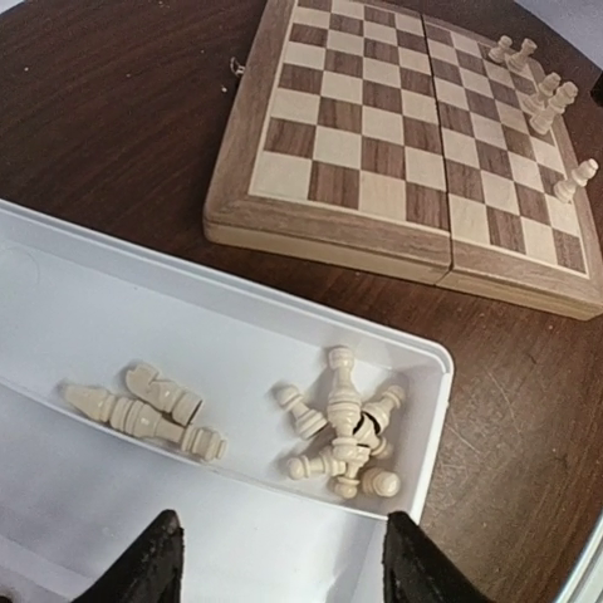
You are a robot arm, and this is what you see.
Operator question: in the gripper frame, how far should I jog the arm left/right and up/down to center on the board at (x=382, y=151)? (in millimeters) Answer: Right by 62 millimeters / up by 78 millimeters.
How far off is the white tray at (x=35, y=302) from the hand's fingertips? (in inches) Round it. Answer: Approx. 8 inches.
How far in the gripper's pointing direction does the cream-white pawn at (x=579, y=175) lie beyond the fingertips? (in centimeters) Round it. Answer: Approx. 20 centimeters.
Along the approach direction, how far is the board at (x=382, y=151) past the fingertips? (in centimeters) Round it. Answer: Approx. 21 centimeters.
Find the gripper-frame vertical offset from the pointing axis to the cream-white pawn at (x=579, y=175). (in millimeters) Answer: Up by 79 millimeters.
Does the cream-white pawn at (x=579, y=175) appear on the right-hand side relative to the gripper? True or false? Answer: True.
